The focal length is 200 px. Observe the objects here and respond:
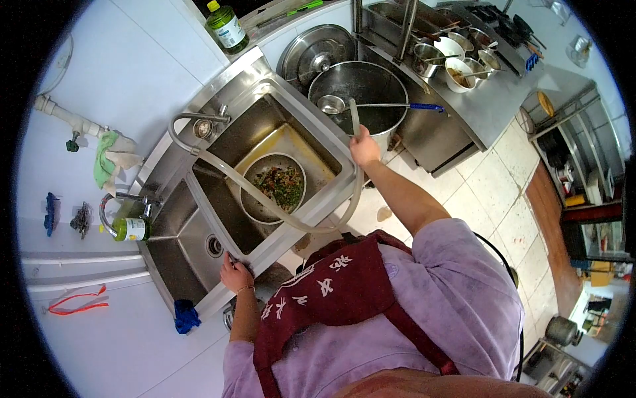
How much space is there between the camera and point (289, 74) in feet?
2.250

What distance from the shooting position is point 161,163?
62.6 cm

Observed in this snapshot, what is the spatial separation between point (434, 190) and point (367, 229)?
59.9 cm

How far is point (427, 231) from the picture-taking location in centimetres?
30.7

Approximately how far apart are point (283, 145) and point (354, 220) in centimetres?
75.2

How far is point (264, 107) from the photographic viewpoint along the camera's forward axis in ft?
2.246

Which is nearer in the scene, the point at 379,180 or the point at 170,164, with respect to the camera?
the point at 379,180

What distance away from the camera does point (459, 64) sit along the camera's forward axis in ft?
1.876

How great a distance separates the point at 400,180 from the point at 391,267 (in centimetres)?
23.5

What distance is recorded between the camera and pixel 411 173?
56.56 inches

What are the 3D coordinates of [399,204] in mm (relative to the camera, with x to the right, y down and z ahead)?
(147, -6, 411)

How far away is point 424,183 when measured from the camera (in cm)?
140.5

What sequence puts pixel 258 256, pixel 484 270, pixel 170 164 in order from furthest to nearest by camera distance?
pixel 170 164
pixel 258 256
pixel 484 270

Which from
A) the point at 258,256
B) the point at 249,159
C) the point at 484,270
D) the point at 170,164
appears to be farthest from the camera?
the point at 249,159

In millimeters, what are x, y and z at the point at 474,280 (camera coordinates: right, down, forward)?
(155, 78, 166)

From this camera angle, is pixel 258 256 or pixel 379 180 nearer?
pixel 379 180

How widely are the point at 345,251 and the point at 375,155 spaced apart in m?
0.299

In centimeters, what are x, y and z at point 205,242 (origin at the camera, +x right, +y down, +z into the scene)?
(-61.0, 17.0, 86.2)

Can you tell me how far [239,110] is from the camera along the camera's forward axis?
620mm

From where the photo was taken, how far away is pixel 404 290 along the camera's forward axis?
0.211m

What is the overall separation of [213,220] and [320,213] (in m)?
0.359

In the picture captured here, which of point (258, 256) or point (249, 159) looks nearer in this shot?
point (258, 256)

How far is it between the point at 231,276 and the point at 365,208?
100.2 cm
